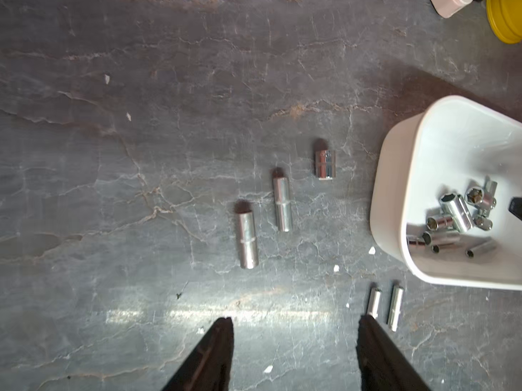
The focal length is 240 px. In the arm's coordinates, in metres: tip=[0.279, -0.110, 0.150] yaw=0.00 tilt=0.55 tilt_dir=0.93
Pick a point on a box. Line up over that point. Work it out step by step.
Box: at (380, 209)
Spot straight below the gripper: (246, 248)
Offset right in the image ≈ 0.134 m
Offset up in the image ≈ 0.028 m
Image right, in the arm's axes = (cos(yaw), sin(yaw)) = (cos(0.00), sin(0.00)) = (1.000, 0.000)
Image up, in the arm's axes = (-sin(yaw), cos(yaw)) = (0.000, 1.000)
Move = offset right × image right + offset up × image up = 0.134 × (1.000, 0.000) + 0.028 × (0.000, 1.000) = (0.134, 0.028) m
Goal = tip + move = (0.279, -0.110) + (0.134, 0.028) = (0.413, -0.082) m
Length of the move = √(0.134² + 0.028²) = 0.137 m
Already lined up (within 0.02 m)? 0.137 ≥ 0.02, so no
